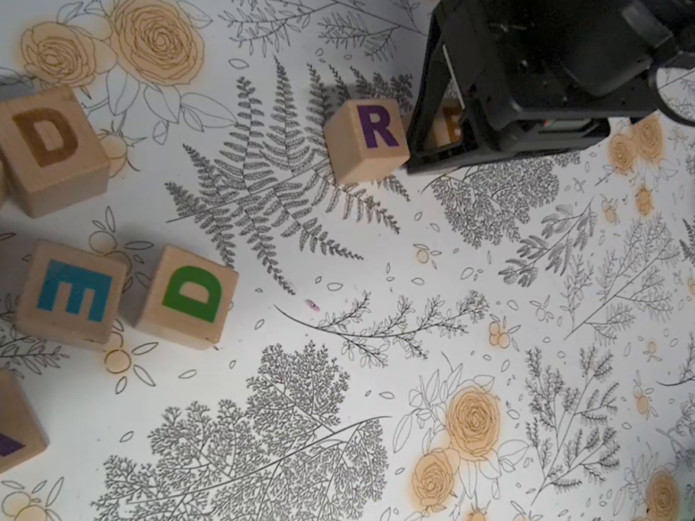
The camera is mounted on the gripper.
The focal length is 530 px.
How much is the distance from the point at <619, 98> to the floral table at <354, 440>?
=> About 18.6 centimeters.
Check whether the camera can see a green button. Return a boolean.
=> False
